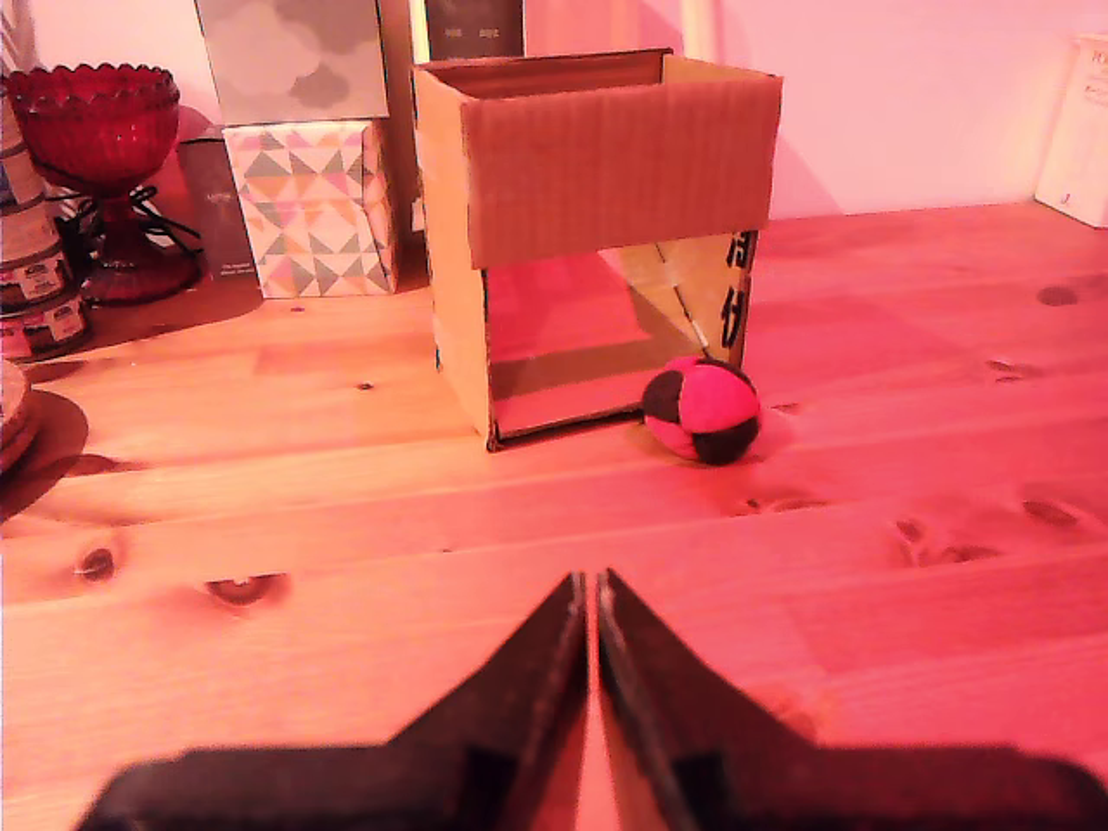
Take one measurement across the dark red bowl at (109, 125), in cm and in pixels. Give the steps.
Actual span ≈ 16.0 cm
Edge pixels: (90, 67), (116, 303)
Span in the image = √((116 - 90)² + (303 - 67)²) = 237 px
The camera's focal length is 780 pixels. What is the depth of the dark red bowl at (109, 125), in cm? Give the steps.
Distance = focal length × actual span / span in the image = 780 × 16.0 / 237 = 52.7 cm
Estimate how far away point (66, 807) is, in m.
0.250
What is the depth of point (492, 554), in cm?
34.4
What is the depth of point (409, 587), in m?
0.329
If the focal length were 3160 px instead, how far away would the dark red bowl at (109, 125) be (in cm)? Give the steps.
Distance = focal length × actual span / span in the image = 3160 × 16.0 / 237 = 213.3 cm
